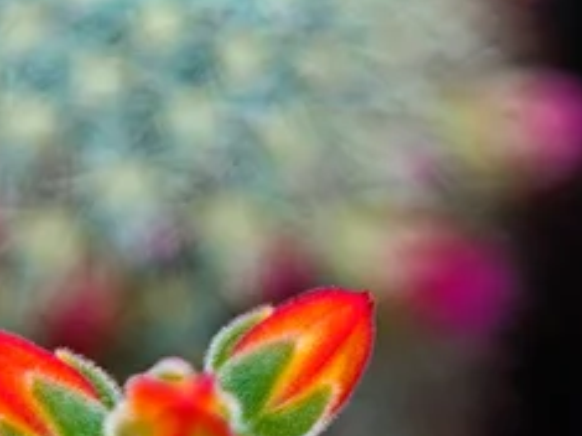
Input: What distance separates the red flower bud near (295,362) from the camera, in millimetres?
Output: That's 310 millimetres.
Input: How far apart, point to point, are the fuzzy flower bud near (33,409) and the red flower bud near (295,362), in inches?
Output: They're about 1.1 inches apart.
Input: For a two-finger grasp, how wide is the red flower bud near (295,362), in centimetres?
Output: Roughly 1.3 centimetres.
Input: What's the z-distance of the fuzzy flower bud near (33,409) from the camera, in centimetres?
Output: I'd say 31.0 centimetres.
